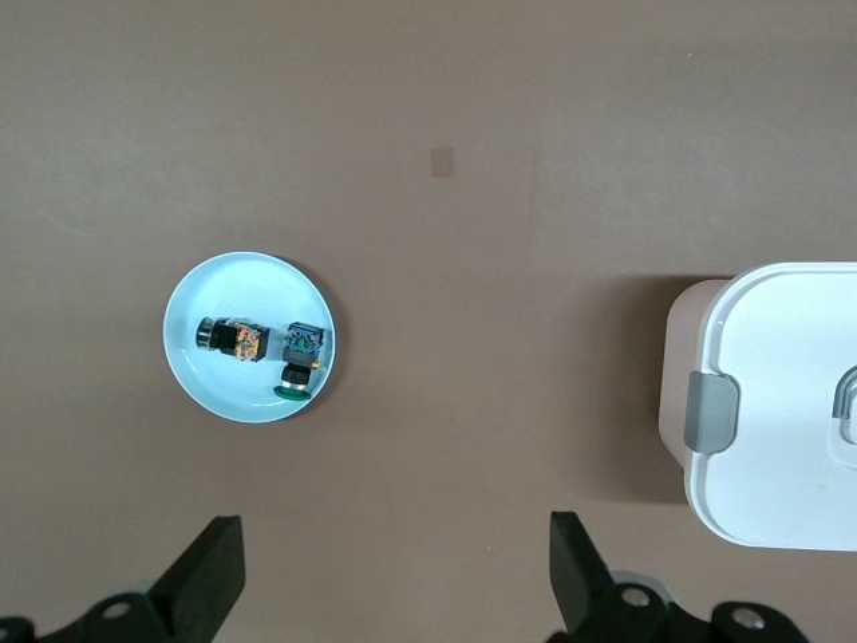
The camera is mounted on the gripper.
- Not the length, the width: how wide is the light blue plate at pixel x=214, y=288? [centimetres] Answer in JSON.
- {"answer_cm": 18.5}
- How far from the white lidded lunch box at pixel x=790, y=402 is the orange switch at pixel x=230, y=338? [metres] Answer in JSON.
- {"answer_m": 0.510}
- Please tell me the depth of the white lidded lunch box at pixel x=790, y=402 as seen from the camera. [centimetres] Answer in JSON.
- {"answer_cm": 40.5}
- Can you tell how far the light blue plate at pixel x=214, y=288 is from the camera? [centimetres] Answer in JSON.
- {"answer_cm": 55.6}
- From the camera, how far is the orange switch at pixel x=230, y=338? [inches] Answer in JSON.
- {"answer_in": 21.1}
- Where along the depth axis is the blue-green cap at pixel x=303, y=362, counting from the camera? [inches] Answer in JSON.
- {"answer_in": 21.2}
